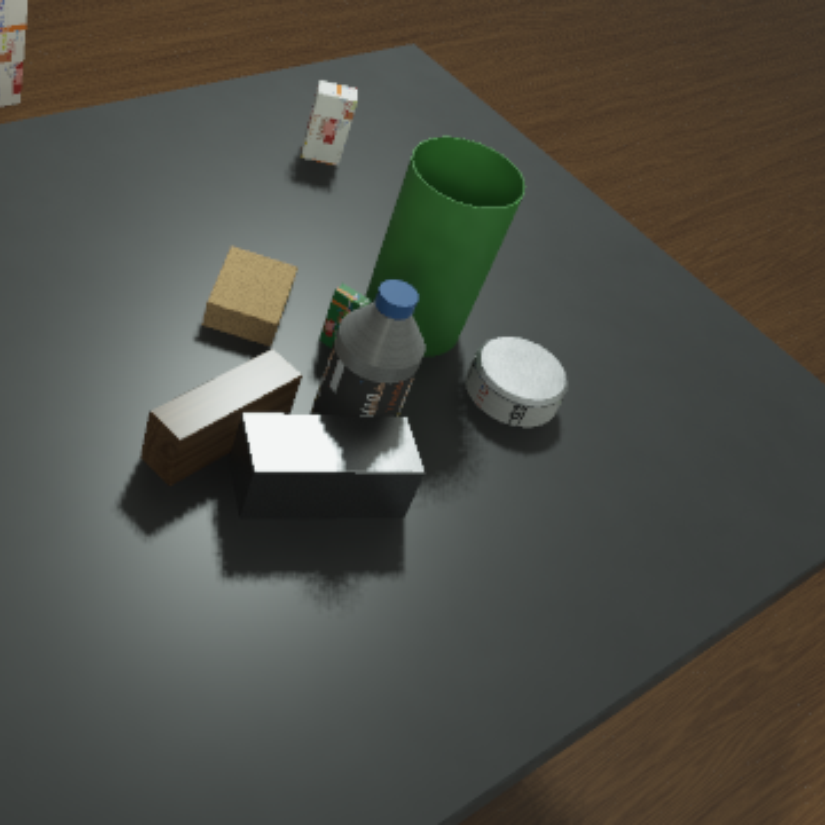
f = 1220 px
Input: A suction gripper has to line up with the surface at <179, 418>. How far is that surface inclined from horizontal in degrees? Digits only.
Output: 1
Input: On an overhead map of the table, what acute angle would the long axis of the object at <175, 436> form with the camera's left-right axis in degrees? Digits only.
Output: 49
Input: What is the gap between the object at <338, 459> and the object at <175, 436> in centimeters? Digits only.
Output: 0.6
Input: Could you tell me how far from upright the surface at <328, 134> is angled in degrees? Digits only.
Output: 0
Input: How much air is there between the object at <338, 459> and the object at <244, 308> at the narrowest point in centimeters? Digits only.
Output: 13.1
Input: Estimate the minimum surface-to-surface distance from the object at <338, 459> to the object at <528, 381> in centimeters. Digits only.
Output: 11.5
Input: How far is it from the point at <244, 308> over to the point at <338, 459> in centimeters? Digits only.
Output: 20.0
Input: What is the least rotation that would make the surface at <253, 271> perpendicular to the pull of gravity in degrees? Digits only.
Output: 0
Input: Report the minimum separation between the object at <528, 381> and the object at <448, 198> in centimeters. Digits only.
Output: 2.7
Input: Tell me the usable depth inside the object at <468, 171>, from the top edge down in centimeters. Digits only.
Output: 16.5
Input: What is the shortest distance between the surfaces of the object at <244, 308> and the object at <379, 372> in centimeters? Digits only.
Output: 7.3
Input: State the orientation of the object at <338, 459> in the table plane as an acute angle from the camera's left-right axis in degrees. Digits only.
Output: 15
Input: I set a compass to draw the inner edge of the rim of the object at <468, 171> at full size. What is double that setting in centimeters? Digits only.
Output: 9.6
